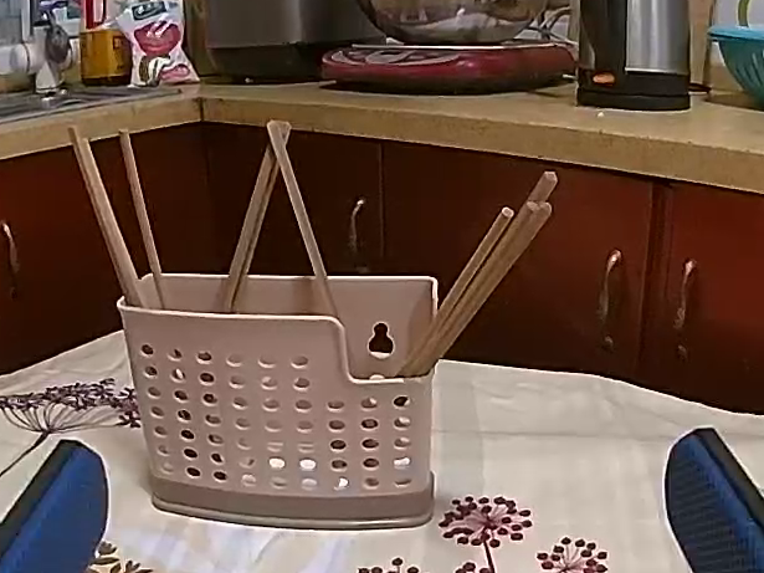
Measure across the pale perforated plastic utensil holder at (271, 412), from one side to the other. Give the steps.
Physical size ≈ 15.7 cm
Edges: (275, 525), (278, 278)
Size in pixels = √((278 - 275)² + (525 - 278)²) = 247 px
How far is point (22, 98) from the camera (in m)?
1.260
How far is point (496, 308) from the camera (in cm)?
87.3
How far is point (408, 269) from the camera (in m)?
0.950
